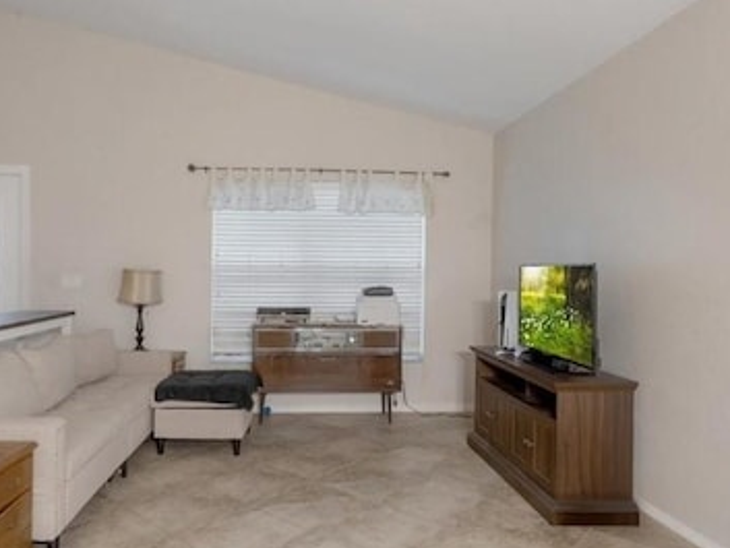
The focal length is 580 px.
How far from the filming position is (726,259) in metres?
2.58

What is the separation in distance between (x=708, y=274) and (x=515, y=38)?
1.60 m

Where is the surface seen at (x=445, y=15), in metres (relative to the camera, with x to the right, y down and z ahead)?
(0.42, -1.38, 3.12)

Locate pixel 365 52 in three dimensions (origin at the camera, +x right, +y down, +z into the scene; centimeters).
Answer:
(-1, -148, 386)

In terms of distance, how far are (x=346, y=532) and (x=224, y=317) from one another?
2606 mm

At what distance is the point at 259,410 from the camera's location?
4742 millimetres

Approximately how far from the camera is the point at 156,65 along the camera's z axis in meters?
4.84

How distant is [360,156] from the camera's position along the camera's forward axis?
16.6ft

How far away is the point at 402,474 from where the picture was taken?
3.55 m

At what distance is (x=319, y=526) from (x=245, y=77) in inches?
146

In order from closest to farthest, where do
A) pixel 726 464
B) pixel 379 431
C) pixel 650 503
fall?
pixel 726 464, pixel 650 503, pixel 379 431

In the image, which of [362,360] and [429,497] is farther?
[362,360]

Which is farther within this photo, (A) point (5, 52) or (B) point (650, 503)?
(A) point (5, 52)

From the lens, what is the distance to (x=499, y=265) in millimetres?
4999

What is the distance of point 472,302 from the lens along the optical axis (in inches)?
205

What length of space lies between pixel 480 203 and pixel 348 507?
10.1 feet

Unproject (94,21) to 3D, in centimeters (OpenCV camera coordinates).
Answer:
(-219, -203, 449)

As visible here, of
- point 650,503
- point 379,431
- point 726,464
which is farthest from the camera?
point 379,431

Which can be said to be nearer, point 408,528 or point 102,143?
point 408,528

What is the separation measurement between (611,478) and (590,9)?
2.30 metres

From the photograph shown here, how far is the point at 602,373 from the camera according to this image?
324 cm

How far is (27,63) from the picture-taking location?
4.69 meters

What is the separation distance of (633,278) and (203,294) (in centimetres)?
330
